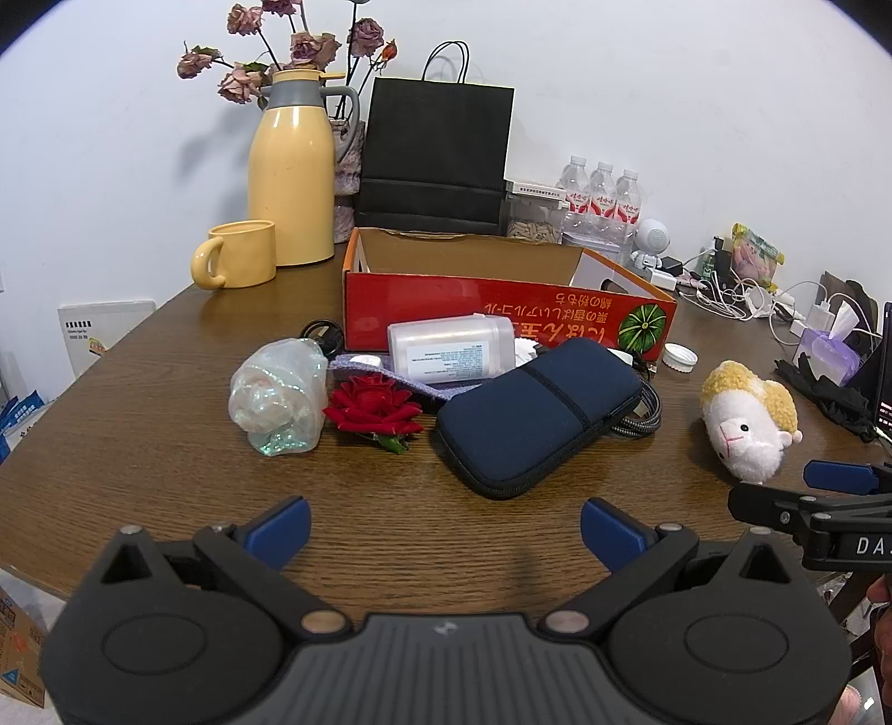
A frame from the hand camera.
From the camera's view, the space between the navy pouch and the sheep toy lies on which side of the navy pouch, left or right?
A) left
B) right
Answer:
B) right
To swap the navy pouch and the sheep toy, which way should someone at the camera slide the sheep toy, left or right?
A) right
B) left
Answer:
B) left
